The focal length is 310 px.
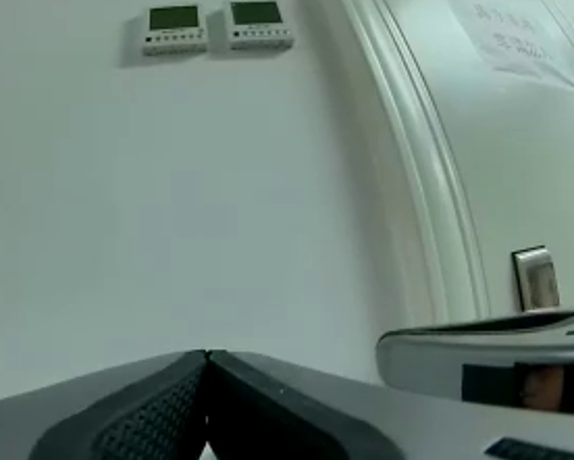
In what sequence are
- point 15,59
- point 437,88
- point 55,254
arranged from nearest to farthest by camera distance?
point 55,254, point 15,59, point 437,88

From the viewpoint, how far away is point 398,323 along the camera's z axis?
330 mm

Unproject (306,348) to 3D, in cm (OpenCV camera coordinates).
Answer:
(2.2, 11.4, 30.2)

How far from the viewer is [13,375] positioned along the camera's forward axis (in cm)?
22.2

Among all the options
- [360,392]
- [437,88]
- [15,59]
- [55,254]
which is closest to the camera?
[360,392]

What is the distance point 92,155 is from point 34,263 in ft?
0.442

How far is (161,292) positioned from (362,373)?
0.700 feet

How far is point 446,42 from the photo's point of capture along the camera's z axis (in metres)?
0.478

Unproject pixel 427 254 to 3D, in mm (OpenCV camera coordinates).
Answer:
(144, 26, 325)

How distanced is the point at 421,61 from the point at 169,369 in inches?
20.66

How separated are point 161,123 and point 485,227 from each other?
0.422 metres

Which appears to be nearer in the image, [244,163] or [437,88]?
[244,163]

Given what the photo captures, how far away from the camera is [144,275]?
28.0 centimetres

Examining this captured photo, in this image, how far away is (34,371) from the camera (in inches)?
9.04

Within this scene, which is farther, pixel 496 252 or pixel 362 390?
pixel 496 252

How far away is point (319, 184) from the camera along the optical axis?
0.347m

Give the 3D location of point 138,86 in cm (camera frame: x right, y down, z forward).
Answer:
(-17.4, -17.5, 32.5)

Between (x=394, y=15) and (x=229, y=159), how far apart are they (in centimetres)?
39.6

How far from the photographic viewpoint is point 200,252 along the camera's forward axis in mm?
299

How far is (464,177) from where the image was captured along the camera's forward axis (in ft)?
1.332

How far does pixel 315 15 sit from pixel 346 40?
0.230 ft

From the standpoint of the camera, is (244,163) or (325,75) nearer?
(244,163)

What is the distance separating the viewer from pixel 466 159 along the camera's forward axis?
0.416m
